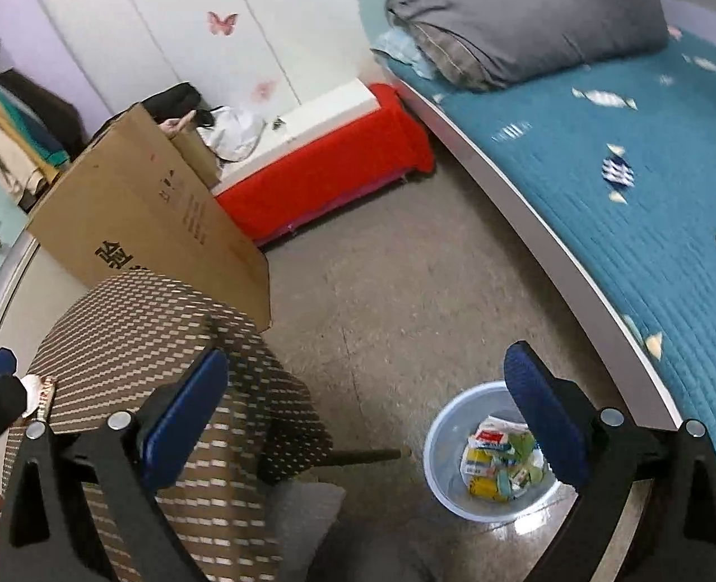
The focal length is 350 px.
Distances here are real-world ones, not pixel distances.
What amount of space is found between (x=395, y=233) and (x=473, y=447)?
779 millimetres

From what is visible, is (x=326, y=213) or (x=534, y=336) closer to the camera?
(x=534, y=336)

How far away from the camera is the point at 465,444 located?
0.696m

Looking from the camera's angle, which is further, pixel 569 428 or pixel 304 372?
pixel 304 372

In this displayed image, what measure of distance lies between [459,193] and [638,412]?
0.999m

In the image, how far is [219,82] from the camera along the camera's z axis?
1137mm

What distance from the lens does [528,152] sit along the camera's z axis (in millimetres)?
583

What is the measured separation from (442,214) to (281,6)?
1.022 metres

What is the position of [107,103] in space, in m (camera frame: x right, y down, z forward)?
(-1.097, -0.758, 1.025)

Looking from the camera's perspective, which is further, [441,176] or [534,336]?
[441,176]

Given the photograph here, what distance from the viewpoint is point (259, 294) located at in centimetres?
120.3

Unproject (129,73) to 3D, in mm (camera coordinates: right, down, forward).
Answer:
(-964, -854, 973)

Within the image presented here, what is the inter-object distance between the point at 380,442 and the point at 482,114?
854 mm

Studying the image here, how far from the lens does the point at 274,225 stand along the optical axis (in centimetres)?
131.0

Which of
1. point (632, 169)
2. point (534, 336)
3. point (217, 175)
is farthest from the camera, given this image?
point (217, 175)

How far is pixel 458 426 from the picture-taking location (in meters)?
0.626

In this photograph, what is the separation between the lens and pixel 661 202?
39.5cm

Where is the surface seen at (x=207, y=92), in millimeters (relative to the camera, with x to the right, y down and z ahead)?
(-635, -797, 1151)

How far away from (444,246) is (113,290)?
3.149 ft

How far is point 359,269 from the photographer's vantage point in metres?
1.190

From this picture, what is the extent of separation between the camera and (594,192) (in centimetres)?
47.0

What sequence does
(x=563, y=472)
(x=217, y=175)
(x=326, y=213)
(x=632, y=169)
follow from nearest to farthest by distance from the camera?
1. (x=563, y=472)
2. (x=632, y=169)
3. (x=217, y=175)
4. (x=326, y=213)

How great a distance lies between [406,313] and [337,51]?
41.50 inches
